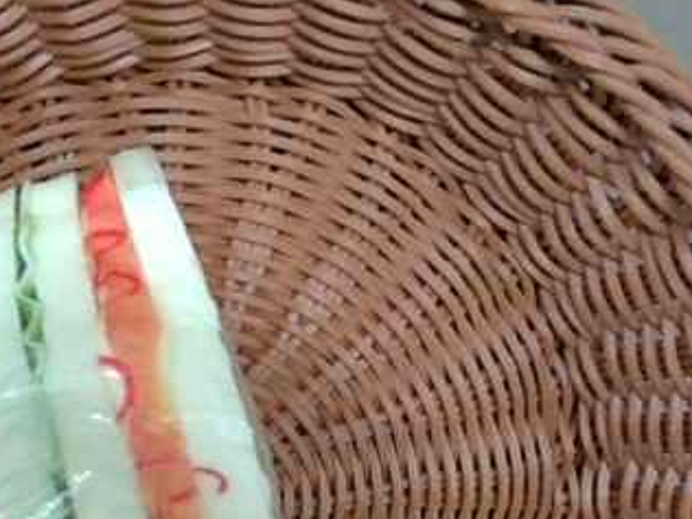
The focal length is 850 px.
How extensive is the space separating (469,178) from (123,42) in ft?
0.306

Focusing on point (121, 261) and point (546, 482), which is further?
point (546, 482)

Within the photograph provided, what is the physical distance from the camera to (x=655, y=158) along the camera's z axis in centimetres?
19.6

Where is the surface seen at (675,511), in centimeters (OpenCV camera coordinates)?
(8.3, 6.4, 22.1)

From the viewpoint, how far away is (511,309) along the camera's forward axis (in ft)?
0.774

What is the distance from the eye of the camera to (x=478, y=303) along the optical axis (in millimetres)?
235

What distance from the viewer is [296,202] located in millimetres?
224

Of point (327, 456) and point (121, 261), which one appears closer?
point (121, 261)

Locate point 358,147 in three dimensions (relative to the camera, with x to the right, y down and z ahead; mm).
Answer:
(2, -28, 227)

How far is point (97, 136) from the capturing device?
21.4 centimetres

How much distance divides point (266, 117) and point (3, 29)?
0.218 ft

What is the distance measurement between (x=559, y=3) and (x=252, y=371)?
0.362ft

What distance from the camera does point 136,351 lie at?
15.1 centimetres

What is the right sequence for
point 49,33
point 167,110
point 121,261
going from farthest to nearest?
point 167,110 → point 49,33 → point 121,261

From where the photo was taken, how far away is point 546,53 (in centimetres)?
19.2

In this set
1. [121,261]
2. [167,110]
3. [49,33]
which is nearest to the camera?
[121,261]

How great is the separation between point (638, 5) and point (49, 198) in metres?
0.172

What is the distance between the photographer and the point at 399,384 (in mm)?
229

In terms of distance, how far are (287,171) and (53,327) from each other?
0.089 metres

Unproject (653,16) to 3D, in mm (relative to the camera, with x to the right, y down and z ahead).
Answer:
(83, -65, 257)

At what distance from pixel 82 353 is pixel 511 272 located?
0.128 meters

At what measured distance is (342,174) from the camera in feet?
0.741
